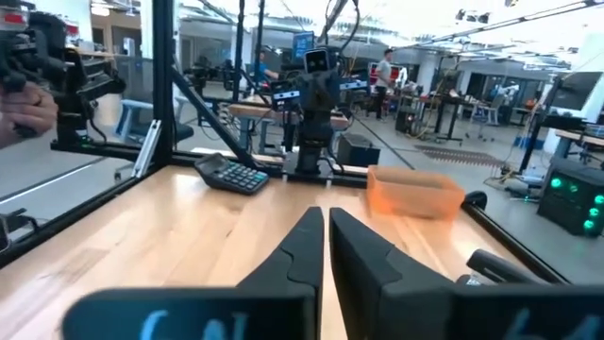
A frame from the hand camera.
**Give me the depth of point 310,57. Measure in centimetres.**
Approx. 57.9 cm

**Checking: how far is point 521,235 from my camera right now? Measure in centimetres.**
Approx. 266.9 cm

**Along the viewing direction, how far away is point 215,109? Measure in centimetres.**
Approx. 201.4 cm

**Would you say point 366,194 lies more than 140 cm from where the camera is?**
No

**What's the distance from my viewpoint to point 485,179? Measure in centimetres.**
Approx. 403.4 cm

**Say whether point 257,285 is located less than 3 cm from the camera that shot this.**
No

